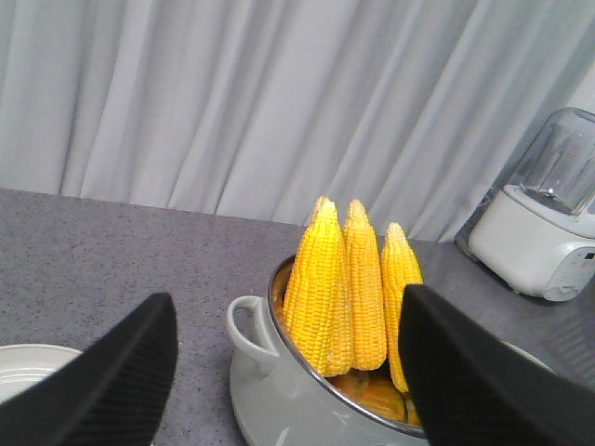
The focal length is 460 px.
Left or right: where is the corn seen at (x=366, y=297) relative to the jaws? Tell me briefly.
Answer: Hmm, right.
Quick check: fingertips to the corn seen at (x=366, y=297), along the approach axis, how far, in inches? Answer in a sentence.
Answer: I'd say 12 in.
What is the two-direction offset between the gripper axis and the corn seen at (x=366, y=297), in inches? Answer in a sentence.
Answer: Move 4 in to the right and 8 in down.
